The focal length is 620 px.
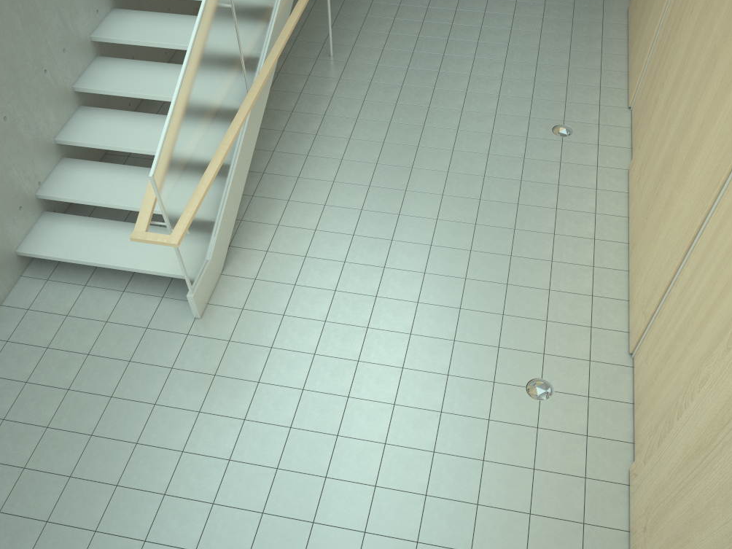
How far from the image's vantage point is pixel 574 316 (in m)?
4.73

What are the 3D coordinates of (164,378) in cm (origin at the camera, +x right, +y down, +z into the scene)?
(-142, 71, 436)

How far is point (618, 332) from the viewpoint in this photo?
461 cm

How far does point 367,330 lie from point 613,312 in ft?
6.05

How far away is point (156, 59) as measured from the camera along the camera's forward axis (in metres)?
7.18

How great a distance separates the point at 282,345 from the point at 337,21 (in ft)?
15.4

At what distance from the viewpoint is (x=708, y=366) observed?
9.79 ft

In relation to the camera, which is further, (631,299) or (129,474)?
(631,299)

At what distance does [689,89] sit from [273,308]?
318cm

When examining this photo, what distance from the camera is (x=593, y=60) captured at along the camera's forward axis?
7.32 metres

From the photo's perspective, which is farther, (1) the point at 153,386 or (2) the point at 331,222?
(2) the point at 331,222

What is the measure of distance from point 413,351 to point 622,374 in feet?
4.82

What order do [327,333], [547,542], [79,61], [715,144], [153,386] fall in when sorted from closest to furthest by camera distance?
[547,542]
[715,144]
[153,386]
[327,333]
[79,61]

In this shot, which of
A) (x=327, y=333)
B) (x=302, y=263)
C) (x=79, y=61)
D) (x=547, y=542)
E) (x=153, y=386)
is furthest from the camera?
(x=79, y=61)

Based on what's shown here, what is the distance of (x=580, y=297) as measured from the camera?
16.0 ft

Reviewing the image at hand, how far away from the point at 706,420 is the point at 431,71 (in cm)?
521

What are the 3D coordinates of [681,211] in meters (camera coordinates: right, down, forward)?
(1.94, -0.37, 4.08)

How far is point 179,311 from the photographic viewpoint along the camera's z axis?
15.8 feet

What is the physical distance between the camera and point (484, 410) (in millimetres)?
4115

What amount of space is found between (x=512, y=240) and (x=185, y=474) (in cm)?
319

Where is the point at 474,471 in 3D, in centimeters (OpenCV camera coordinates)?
(70, 121, 377)

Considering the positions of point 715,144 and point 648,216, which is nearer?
point 715,144

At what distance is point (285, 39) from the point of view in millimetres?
5826
